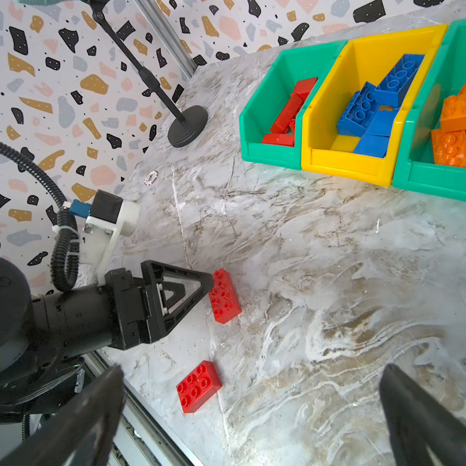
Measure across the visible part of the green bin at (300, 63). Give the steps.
Real size ~ 18.6 cm
Edge pixels: (263, 163), (304, 47)
Size in the image = sqrt((304 - 263)**2 + (163 - 47)**2) = 123 px
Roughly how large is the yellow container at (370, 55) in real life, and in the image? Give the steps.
Real size ~ 18.4 cm
Edge pixels: (338, 175), (389, 33)
Size in the image = sqrt((389 - 338)**2 + (175 - 33)**2) = 151 px
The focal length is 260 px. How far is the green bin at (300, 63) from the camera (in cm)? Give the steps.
Distance = focal length * real size / size in the image = 260 * 18.6 / 123 = 39.3 cm
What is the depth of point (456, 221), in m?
0.274
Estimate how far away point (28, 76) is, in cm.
55.5
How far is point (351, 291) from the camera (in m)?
0.294
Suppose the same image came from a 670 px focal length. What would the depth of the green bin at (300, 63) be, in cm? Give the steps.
Distance = focal length * real size / size in the image = 670 * 18.6 / 123 = 101.3 cm
